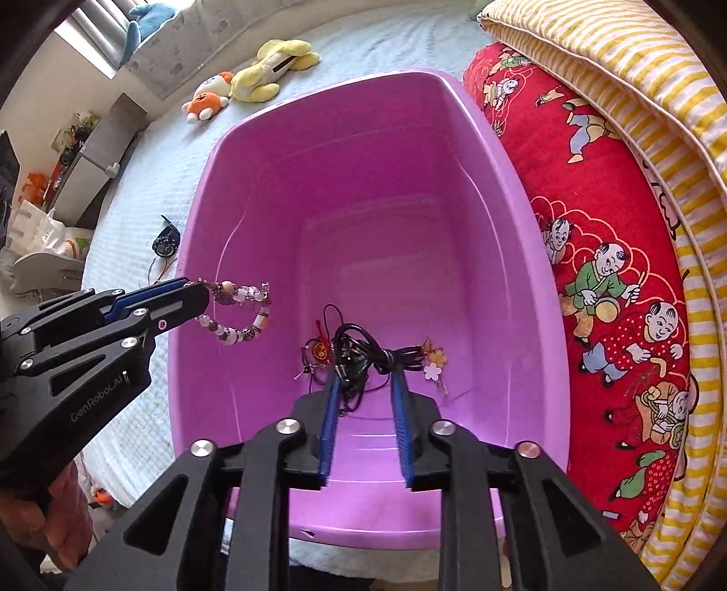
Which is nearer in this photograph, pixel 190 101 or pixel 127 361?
pixel 127 361

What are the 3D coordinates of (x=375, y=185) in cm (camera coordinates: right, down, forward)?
(1.4, -16.1, 33.4)

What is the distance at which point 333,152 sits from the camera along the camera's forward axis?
279 mm

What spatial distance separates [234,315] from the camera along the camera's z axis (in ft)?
0.792

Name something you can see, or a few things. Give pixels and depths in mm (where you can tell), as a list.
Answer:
- red charm (319, 350): 338 mm
- black cord necklace (368, 355)
- purple plastic tub (536, 254): 125 mm

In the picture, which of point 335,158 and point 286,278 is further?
point 286,278

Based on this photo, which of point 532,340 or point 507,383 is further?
point 507,383

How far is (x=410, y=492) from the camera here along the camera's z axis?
0.155m

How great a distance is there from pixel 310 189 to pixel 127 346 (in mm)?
309

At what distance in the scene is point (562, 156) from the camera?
0.137 metres

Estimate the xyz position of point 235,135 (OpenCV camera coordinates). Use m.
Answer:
(-0.138, -0.185, 0.229)

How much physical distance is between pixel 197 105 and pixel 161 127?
439mm

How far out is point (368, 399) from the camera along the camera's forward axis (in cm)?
31.3

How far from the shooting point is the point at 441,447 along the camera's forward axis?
0.072 m

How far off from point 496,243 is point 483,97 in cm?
20.0

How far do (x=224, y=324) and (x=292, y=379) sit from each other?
122 millimetres

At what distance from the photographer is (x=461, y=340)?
0.981ft

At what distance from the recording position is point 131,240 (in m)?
0.553
